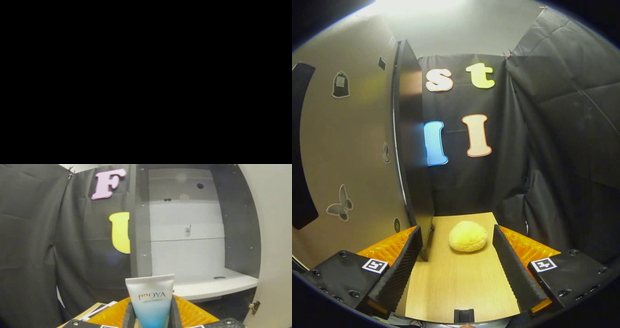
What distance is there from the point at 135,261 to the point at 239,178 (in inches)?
20.04

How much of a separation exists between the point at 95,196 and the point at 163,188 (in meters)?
0.673

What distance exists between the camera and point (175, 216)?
58.9 centimetres

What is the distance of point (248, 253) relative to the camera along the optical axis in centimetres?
33.8

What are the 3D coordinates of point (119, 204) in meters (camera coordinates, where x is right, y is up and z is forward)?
(-0.219, 0.382, 0.925)

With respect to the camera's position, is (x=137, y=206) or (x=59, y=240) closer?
(x=137, y=206)

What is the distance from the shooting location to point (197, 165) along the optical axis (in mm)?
509

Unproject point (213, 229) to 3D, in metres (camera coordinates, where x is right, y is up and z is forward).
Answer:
(0.344, 0.094, 0.555)

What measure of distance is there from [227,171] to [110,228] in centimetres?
86.8

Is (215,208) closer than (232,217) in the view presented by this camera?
No

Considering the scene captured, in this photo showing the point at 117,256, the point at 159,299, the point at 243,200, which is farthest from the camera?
the point at 117,256

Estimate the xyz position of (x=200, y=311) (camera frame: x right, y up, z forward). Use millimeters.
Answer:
(52, -74, 95)

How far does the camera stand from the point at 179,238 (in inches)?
22.98

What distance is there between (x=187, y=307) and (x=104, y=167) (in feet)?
4.727

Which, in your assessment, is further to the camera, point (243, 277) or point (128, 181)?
point (128, 181)

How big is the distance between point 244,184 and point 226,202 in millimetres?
189

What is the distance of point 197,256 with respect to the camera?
56.9 cm

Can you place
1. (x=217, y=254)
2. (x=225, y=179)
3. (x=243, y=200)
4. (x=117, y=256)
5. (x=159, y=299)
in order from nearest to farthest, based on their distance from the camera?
(x=159, y=299) < (x=243, y=200) < (x=225, y=179) < (x=217, y=254) < (x=117, y=256)

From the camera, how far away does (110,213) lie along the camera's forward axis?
3.013 ft

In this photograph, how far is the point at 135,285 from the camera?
0.115 metres

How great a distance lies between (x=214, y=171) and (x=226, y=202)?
0.243 m

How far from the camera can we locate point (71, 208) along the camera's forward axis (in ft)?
3.081

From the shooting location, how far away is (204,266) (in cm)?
56.3
